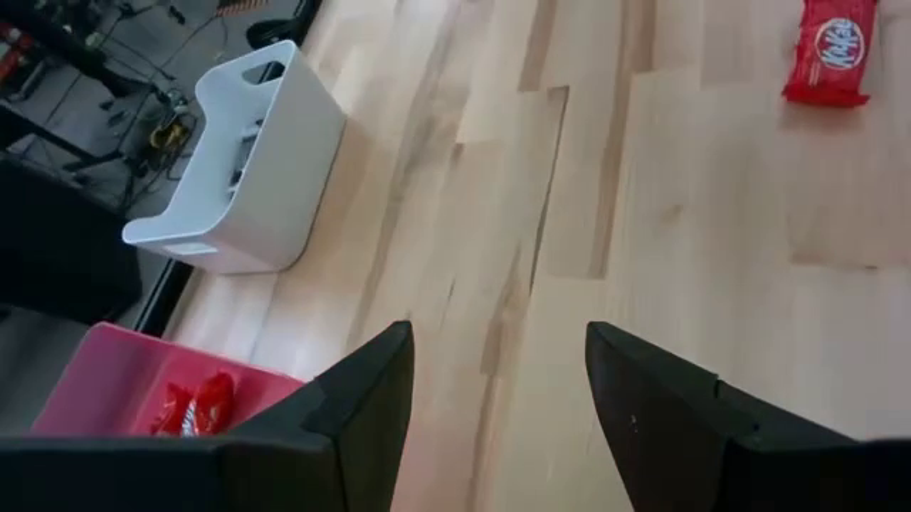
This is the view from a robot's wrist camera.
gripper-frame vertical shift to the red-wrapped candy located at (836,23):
9.2 centimeters up
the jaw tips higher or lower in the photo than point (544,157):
lower
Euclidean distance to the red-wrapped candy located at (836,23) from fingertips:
28.7 centimeters
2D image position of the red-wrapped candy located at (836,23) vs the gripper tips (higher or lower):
higher
